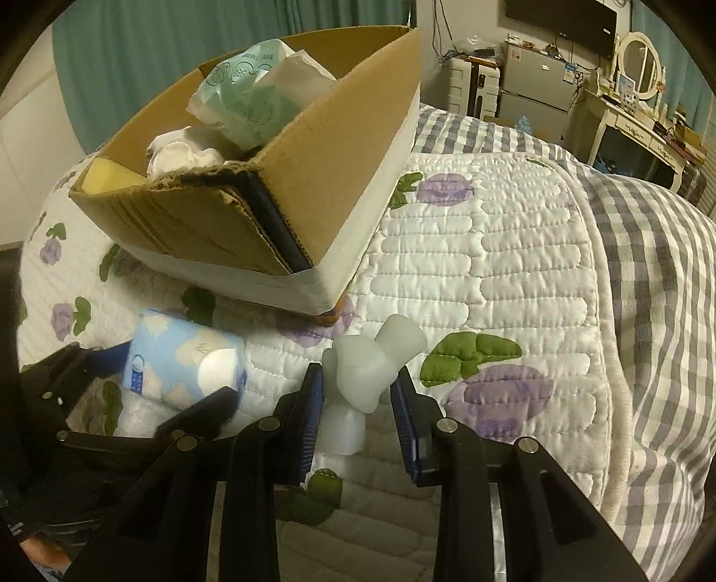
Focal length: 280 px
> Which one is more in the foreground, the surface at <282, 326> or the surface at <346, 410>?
the surface at <346, 410>
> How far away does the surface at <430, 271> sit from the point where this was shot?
6.0 inches
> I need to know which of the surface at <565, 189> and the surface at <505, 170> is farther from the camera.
the surface at <505, 170>
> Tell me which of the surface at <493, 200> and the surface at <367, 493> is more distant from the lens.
the surface at <493, 200>
